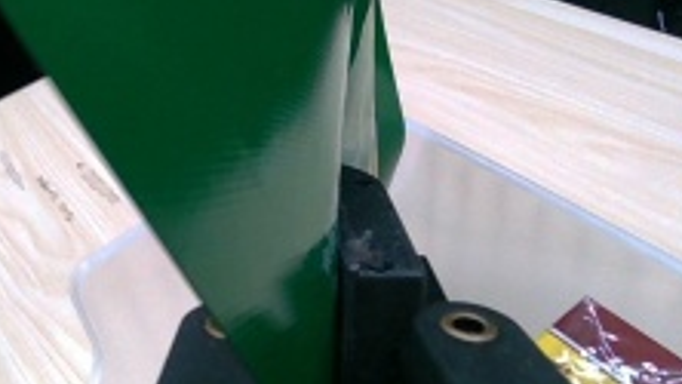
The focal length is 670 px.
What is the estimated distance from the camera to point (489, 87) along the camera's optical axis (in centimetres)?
40.5

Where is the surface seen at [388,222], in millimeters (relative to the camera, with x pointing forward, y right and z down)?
(87, 6, 4)

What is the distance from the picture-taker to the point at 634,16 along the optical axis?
1.321 meters

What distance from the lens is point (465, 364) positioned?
67mm

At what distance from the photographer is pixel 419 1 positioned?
1.601ft

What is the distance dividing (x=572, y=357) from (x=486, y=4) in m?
0.384

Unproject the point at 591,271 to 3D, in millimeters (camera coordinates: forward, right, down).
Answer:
(210, 73, 23)

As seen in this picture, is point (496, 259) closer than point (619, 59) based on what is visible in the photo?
Yes

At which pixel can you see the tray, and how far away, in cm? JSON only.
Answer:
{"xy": [517, 225], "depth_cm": 22.5}

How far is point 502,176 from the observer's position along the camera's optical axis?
22.0 centimetres

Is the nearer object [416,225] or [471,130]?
[416,225]

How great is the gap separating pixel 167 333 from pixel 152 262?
0.103 ft

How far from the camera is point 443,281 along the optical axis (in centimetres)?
27.1

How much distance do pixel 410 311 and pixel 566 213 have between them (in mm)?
143

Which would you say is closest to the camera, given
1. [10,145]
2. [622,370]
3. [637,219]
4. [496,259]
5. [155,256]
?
[622,370]

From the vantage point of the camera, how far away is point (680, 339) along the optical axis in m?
0.196

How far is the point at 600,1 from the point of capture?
1341 millimetres

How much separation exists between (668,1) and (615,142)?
1182 mm

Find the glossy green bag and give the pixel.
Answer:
(210, 29)
